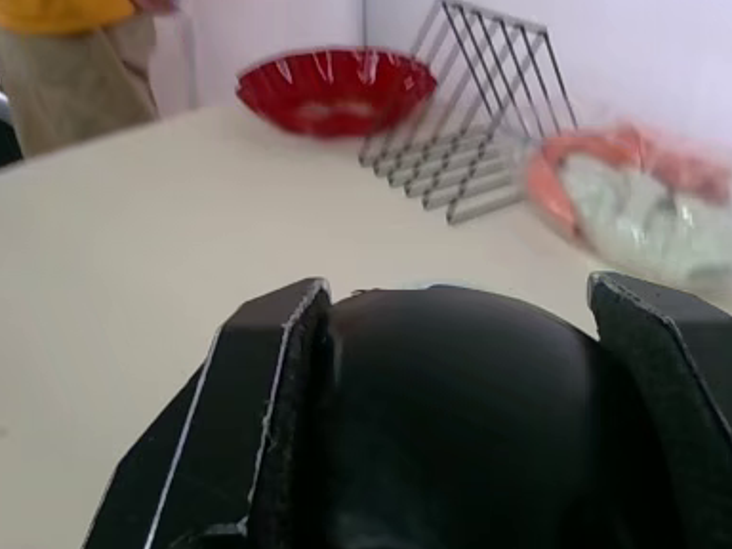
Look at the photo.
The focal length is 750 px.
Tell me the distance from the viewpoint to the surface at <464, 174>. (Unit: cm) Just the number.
74.9
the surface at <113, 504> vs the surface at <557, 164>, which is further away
surface at <557, 164>
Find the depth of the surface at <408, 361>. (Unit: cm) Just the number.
7.8
